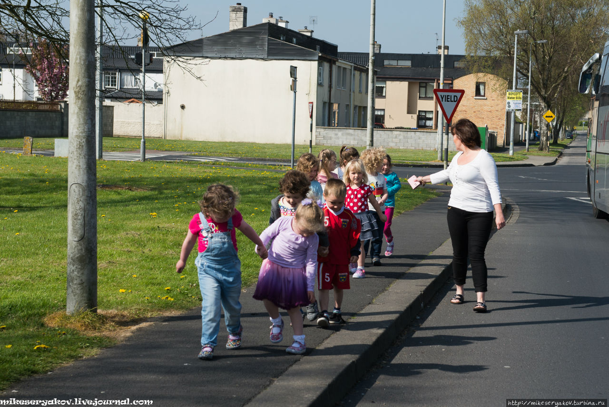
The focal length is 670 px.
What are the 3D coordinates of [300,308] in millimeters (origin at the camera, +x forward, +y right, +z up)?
(4914, -30, -770)

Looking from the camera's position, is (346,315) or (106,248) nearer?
(346,315)

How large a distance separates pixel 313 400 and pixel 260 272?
1.40 m

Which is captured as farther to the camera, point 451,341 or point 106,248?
point 106,248

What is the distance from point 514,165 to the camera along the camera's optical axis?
114 feet

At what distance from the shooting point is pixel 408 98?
7712 centimetres

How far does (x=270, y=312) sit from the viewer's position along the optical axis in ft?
16.2

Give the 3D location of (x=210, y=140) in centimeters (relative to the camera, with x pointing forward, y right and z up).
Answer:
(5169, -724, 484)

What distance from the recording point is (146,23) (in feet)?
40.2

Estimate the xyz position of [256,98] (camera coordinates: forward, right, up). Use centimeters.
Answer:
(5109, -368, 797)

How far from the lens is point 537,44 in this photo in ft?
164

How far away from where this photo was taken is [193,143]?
44250 millimetres

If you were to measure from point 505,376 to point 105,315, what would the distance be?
3.09 metres

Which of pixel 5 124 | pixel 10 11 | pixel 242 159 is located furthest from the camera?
pixel 5 124

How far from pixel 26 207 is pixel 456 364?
30.2 ft

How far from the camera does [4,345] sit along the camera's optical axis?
4.52 m

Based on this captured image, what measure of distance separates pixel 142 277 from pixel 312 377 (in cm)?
328

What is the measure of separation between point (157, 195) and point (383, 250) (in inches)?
239

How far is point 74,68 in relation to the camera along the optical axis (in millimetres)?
5164

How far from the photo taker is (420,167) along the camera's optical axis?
1167 inches

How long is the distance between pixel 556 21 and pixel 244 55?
2342 cm

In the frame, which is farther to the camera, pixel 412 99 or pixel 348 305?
pixel 412 99

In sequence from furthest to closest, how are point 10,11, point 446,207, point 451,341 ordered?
point 446,207 → point 10,11 → point 451,341
